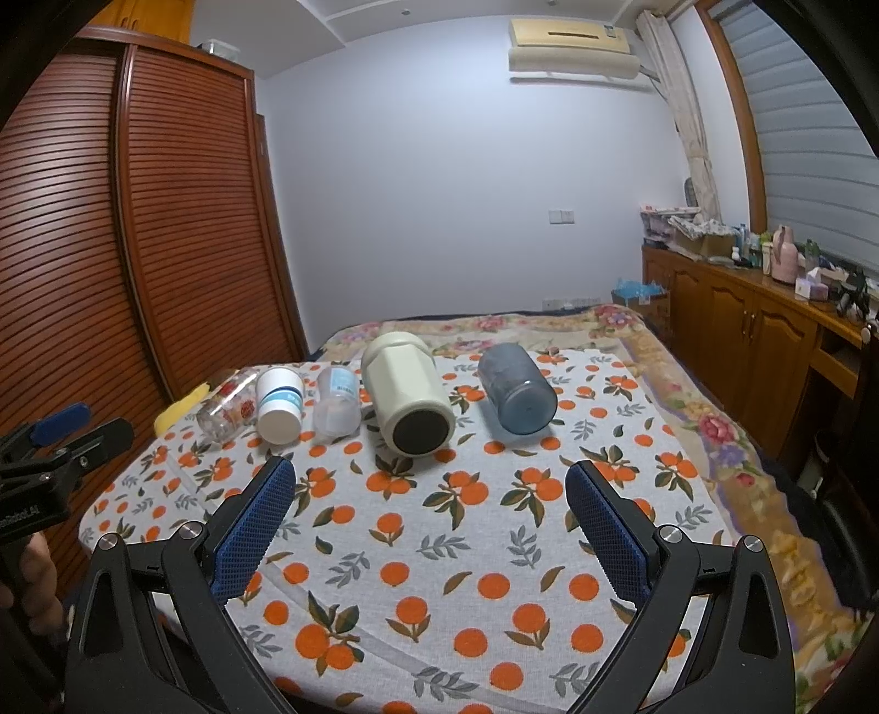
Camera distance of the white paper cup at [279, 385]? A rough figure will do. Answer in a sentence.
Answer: The camera sees the white paper cup at [279, 385] at a depth of 38cm.
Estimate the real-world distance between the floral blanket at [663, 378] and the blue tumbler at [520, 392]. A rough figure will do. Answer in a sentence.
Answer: A straight line from the floral blanket at [663, 378] to the blue tumbler at [520, 392] would be 79cm long.
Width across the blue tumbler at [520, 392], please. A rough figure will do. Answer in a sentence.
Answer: Width-wise, the blue tumbler at [520, 392] comes in at 6cm.
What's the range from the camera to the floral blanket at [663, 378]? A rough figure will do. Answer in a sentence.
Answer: Relative to the camera, the floral blanket at [663, 378] sits at a depth of 83cm.
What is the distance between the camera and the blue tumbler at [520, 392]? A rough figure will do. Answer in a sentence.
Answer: The range from the camera to the blue tumbler at [520, 392] is 31cm.
